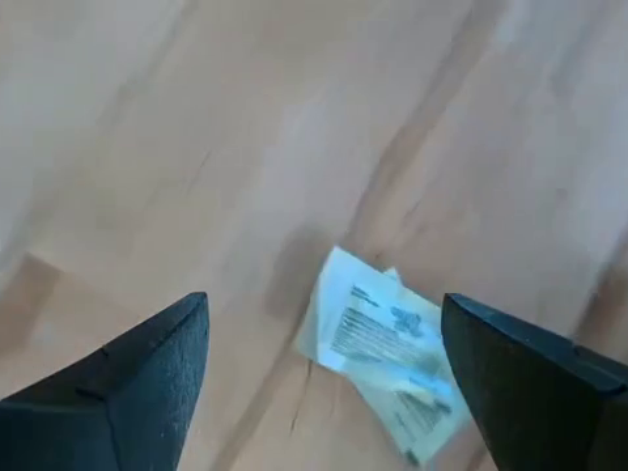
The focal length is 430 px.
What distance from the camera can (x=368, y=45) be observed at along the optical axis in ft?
0.500

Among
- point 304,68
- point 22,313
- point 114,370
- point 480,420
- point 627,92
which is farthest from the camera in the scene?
point 627,92

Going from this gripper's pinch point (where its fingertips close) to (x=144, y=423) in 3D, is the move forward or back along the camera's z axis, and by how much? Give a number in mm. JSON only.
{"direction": "back", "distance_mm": 41}

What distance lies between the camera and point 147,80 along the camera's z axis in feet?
0.435

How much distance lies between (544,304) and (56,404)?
167mm

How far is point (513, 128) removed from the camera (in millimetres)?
166

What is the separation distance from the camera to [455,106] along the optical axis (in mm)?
160

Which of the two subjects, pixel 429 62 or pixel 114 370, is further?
pixel 429 62

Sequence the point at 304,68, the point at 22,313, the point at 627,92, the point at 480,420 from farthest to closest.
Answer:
the point at 627,92
the point at 304,68
the point at 22,313
the point at 480,420

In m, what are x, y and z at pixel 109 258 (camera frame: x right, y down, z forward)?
(-0.064, 0.007, 0.129)

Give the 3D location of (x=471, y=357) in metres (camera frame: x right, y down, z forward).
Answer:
(0.034, 0.026, 0.094)

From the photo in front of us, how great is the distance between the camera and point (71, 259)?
0.126 meters

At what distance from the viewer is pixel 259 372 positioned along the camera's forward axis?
0.457 feet

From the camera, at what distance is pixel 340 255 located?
0.147 m

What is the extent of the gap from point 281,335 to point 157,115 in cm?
8.2

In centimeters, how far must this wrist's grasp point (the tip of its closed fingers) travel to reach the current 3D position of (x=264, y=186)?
5.2

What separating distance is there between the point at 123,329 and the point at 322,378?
67 millimetres

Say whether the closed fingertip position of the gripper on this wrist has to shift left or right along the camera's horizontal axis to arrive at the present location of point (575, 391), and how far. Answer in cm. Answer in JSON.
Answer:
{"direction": "right", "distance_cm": 3.5}

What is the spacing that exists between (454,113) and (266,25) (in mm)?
75

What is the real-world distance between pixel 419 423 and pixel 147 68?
152 mm

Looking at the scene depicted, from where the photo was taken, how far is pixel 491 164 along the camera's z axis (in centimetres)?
16.3

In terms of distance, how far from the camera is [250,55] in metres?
0.141

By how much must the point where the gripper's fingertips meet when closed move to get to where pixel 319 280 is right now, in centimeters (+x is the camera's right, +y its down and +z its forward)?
(-0.2, -0.4, 3.6)

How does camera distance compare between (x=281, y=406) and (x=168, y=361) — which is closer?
(x=168, y=361)

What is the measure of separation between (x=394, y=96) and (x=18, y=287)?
138 millimetres

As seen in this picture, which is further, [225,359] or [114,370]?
[225,359]

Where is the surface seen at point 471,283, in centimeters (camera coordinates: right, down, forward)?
(5.8, 1.8, 16.0)
